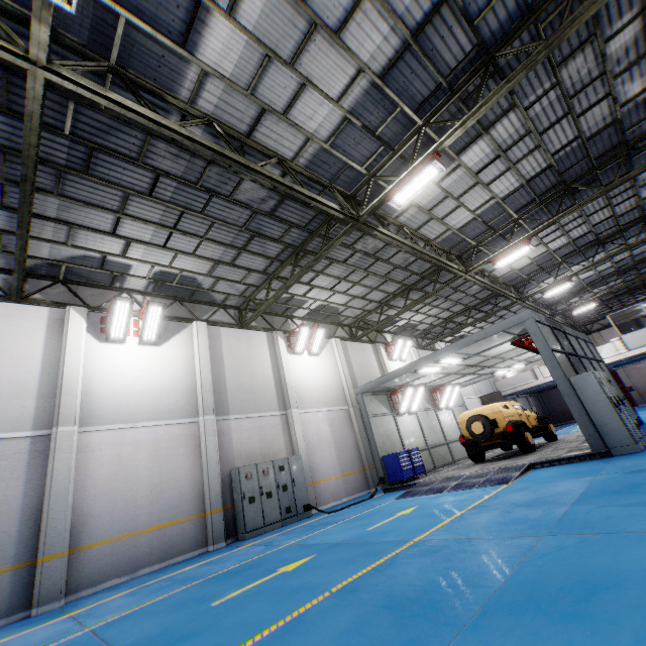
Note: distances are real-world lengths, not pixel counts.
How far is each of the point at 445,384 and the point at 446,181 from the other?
1142cm

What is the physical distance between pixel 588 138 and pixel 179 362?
53.1 ft

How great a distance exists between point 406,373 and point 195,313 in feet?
30.5

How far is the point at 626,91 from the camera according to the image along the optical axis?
939cm

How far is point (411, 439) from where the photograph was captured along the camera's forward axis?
16.0m

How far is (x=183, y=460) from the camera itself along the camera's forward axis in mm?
10758

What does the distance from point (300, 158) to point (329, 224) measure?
8.61ft

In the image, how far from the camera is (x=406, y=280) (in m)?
16.7

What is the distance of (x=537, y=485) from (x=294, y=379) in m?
10.2

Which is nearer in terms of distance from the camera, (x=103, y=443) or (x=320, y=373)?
(x=103, y=443)

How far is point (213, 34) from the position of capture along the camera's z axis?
611cm

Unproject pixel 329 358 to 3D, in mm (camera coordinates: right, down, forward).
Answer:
(360, 1966, 17719)

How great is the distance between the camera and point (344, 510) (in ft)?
37.6

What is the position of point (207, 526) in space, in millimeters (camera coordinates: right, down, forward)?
(-3673, 6464, 10266)

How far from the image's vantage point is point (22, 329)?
9.59 metres

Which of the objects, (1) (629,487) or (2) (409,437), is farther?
(2) (409,437)

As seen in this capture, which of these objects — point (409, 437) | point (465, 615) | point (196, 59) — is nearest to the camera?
point (465, 615)

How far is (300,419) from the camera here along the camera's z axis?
1460 cm

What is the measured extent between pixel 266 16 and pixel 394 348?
18.0 meters

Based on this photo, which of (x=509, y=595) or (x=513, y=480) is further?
(x=513, y=480)

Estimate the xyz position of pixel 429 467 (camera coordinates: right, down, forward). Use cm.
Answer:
(523, 711, 1586)

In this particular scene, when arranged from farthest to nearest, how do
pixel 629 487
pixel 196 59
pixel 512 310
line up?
pixel 512 310 → pixel 196 59 → pixel 629 487

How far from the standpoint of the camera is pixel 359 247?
13273 mm
